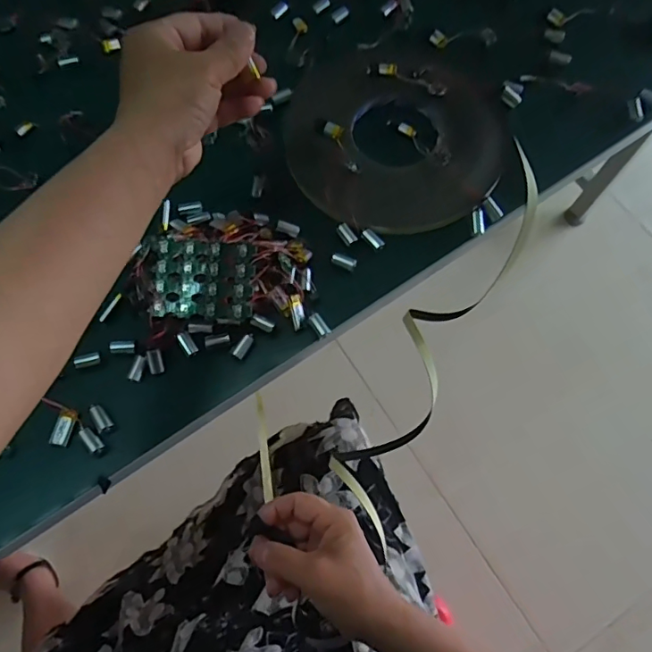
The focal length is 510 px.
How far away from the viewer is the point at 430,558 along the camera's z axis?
105.2 centimetres

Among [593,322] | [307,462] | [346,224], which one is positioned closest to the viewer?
[346,224]

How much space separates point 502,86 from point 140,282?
353mm

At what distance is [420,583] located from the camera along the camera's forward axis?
0.56 metres

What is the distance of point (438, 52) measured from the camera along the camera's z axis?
0.48 metres

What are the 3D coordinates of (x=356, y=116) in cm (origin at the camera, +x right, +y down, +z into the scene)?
(2.7, -18.5, 45.3)

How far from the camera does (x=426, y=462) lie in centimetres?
106.8

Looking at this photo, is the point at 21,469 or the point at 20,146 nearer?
the point at 21,469

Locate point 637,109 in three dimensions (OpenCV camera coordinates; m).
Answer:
(0.275, -0.191, 0.452)

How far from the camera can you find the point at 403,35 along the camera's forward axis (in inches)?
19.40

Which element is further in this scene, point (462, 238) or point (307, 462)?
point (307, 462)

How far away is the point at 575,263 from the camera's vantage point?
4.272ft

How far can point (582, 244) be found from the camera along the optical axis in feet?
4.19

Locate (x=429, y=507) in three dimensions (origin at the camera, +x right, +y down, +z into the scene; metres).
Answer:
(0.211, 0.372, 1.050)

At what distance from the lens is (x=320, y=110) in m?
0.45

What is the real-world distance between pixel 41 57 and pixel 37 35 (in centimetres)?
3.0

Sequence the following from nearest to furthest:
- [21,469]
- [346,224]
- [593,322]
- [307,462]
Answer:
[21,469], [346,224], [307,462], [593,322]

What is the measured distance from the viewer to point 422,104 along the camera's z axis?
0.46m

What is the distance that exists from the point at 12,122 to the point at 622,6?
0.59 meters

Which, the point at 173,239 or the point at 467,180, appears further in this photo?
the point at 467,180

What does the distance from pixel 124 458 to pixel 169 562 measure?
16.56 inches

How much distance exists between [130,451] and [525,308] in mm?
1233

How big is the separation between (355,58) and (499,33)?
0.462ft
